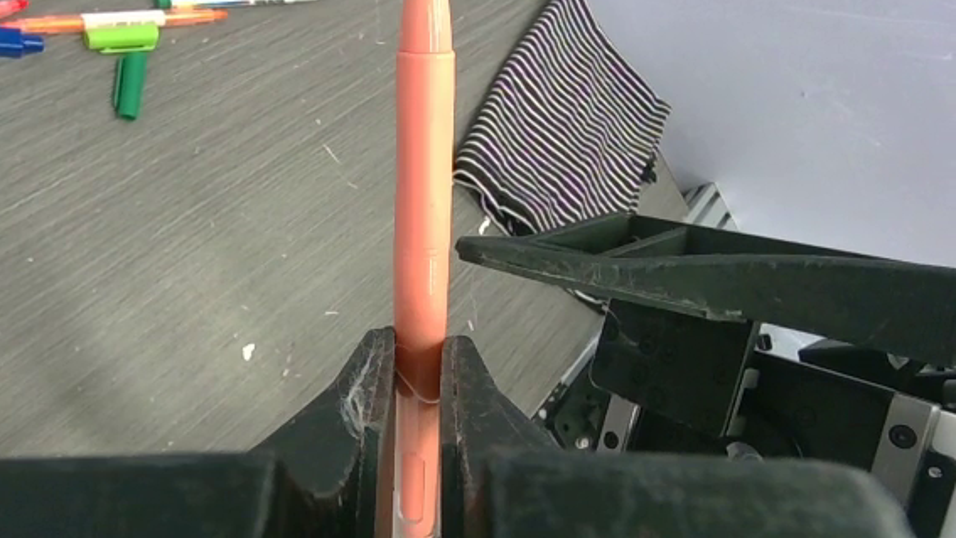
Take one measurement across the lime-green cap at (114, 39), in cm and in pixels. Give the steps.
Real size ~ 4.2 cm
Opposite edges: (85, 42), (159, 36)
Apparent size = sqrt((159 - 85)**2 + (42 - 36)**2) = 74 px
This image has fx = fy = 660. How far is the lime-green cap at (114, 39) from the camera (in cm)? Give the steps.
Distance from the camera = focal length * real size / apparent size = 660 * 4.2 / 74 = 37.5 cm
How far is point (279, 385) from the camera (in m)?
0.420
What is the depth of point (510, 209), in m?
0.546
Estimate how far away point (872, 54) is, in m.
0.603
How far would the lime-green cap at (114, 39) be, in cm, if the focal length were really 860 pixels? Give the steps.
Distance from the camera = focal length * real size / apparent size = 860 * 4.2 / 74 = 48.8 cm
